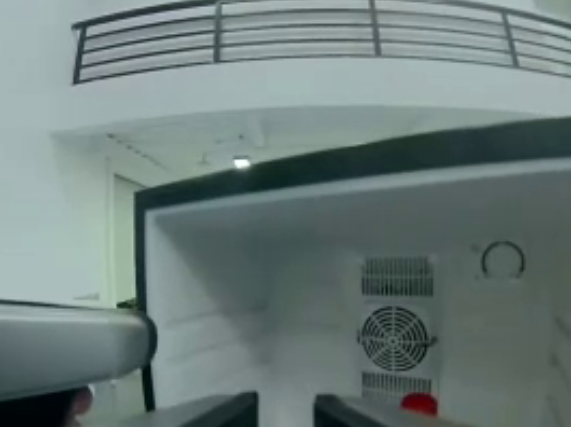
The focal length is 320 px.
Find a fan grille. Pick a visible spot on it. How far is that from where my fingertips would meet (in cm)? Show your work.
Where the fingertips would meet: pixel (264, 389), depth ≈ 10.7 cm
Fan grille: pixel (397, 341), depth ≈ 35.9 cm
Forward = object depth - fingertip depth = 35.9 - 10.7 = 25.2 cm
Right of the fingertips ≈ 13.9 cm
Down from the fingertips ≈ 7.0 cm
Straight-line distance = sqrt(forward^2 + right^2 + down^2) = sqrt(25.2^2 + 13.9^2 + 7.0^2) = 29.6 cm
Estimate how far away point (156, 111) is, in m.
2.636
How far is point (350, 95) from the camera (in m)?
2.603
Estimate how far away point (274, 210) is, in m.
0.251
